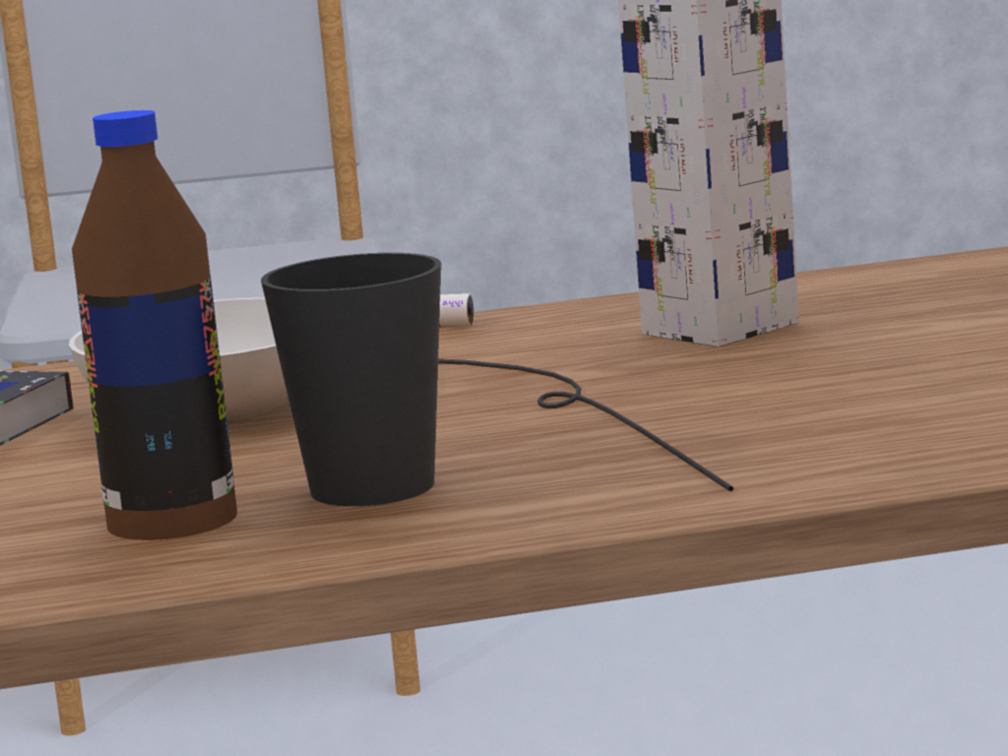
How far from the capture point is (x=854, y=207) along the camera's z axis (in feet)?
15.12

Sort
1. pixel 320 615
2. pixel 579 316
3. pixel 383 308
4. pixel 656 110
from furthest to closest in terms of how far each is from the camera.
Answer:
1. pixel 579 316
2. pixel 656 110
3. pixel 383 308
4. pixel 320 615

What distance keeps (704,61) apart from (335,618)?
19.17 inches

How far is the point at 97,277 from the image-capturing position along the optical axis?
1162 millimetres

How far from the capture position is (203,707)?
2.79 m

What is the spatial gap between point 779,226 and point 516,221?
3048 mm

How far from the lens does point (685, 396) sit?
54.13 inches

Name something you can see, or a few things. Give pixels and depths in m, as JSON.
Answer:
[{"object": "cup", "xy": [360, 371], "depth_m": 1.191}]

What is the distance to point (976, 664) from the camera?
2714mm

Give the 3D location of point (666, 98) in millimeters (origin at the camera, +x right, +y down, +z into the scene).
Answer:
(98, -168, 1469)

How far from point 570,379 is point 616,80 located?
3132 mm

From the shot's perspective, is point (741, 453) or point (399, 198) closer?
point (741, 453)

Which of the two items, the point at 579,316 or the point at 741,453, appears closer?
the point at 741,453

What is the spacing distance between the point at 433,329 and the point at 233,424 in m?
0.23

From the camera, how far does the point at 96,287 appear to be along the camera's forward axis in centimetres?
116.4

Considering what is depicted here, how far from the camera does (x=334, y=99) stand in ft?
9.79

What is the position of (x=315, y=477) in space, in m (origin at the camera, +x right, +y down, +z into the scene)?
(-0.095, 0.050, 1.224)

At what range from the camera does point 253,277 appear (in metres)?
2.85
